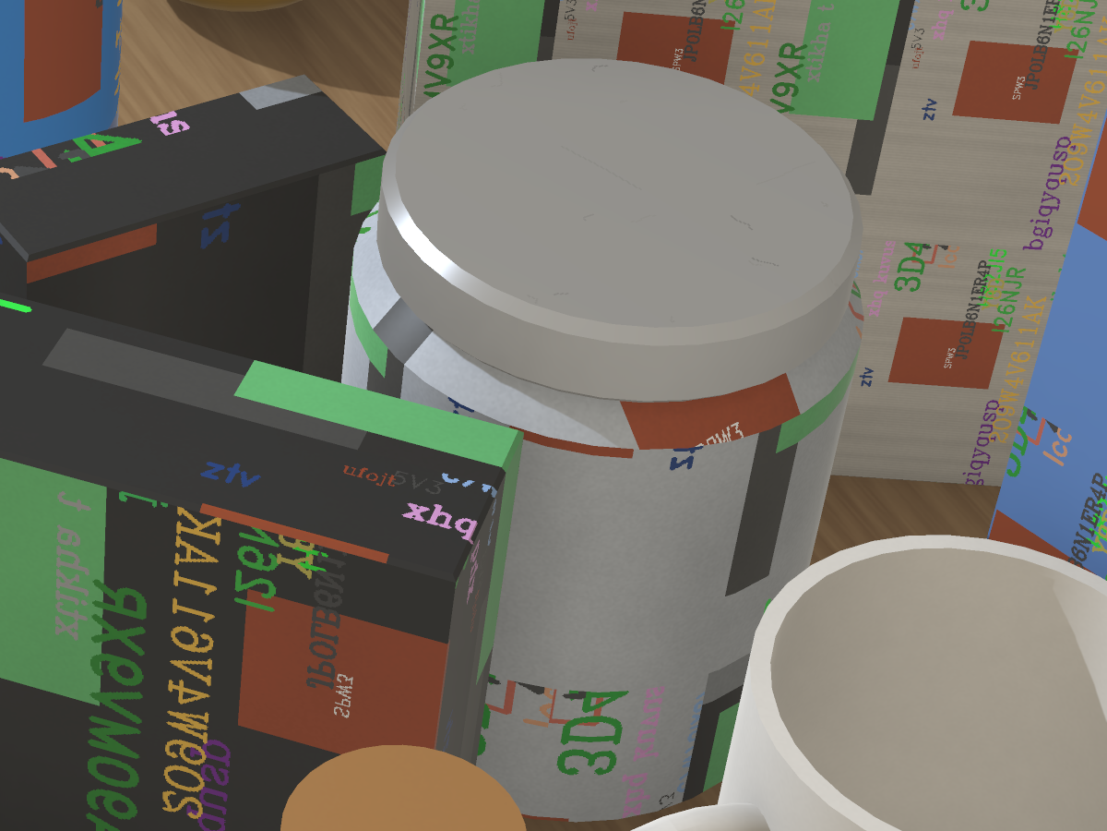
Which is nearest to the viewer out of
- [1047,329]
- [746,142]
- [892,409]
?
[1047,329]

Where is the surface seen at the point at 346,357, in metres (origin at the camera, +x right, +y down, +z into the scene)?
(-0.035, -0.010, 0.506)

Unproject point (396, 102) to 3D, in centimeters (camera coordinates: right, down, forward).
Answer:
(-3.7, -7.3, 70.3)

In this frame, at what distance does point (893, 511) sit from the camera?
609mm

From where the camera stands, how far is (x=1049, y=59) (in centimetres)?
55.3

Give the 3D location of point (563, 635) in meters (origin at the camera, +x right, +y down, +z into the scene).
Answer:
(0.002, 0.036, 0.496)

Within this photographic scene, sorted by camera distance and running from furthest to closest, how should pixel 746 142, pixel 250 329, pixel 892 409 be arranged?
pixel 892 409 > pixel 250 329 > pixel 746 142

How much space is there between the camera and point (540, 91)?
51.0 centimetres

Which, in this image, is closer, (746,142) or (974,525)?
(746,142)

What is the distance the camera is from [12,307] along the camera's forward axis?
476mm

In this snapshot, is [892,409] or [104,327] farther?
[892,409]

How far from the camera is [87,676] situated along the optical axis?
473 mm

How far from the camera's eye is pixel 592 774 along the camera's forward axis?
518 mm

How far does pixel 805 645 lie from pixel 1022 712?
4.1 centimetres

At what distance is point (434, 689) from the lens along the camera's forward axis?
454mm

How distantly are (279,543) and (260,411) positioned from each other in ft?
0.091

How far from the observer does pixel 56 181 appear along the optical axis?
524 mm

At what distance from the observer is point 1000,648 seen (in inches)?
18.44

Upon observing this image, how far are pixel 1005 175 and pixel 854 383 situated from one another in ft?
0.183

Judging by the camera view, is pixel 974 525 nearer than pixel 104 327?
No

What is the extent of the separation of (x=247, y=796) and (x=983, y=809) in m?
0.119

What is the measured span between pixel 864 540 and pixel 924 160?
0.267ft

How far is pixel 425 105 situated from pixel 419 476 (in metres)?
0.077
